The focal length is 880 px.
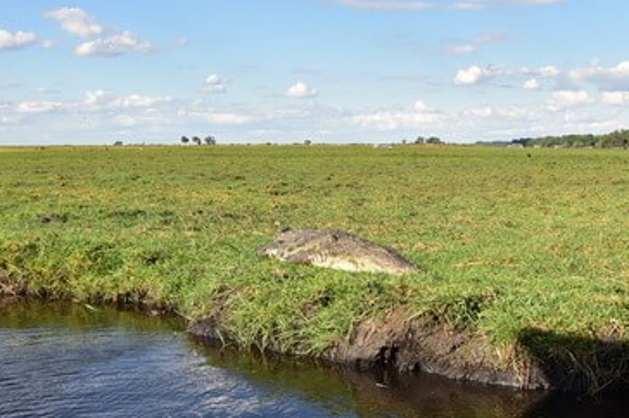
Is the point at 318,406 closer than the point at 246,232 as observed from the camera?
Yes

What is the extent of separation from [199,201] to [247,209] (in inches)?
156

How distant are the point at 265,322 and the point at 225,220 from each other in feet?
38.6

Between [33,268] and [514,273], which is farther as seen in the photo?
[33,268]

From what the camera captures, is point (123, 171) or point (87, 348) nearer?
point (87, 348)

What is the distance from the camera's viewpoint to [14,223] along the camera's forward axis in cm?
2289

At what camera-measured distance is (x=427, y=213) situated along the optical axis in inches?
1080

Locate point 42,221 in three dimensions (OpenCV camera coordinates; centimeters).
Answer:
(-718, 36, 2365)

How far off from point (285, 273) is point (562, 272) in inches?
195

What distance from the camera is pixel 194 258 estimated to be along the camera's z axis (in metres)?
17.5

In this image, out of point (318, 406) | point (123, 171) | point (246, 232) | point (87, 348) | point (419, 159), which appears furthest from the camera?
point (419, 159)

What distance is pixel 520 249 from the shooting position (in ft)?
59.6

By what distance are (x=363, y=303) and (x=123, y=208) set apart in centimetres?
1630

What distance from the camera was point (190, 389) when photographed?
11.5m

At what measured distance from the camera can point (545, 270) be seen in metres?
15.7

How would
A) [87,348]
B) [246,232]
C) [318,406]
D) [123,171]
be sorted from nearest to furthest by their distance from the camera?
[318,406] → [87,348] → [246,232] → [123,171]

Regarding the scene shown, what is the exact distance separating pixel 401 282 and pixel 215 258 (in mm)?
4882

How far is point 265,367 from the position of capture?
1268 cm

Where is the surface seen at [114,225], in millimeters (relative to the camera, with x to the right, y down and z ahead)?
(-5124, 437, 22948)

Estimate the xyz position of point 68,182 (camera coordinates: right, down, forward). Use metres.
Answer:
(-11.63, -1.24, 42.38)

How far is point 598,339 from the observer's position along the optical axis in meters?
11.5

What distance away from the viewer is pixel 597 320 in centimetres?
1179

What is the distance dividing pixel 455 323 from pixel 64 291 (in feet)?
28.0
